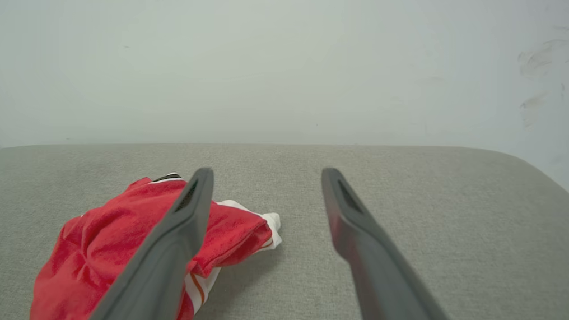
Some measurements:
[request] Figure out whether the surface at (162, 193) or the garment located at (108, 258) is nearer the camera.
[reply] The garment located at (108, 258)
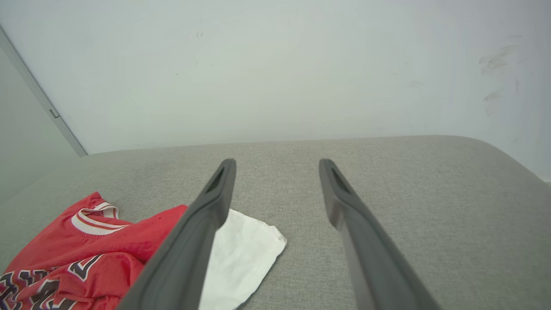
[request] Figure out whether the surface at (151, 184) or the garment located at (99, 254) is nearer the camera.
[reply] The garment located at (99, 254)
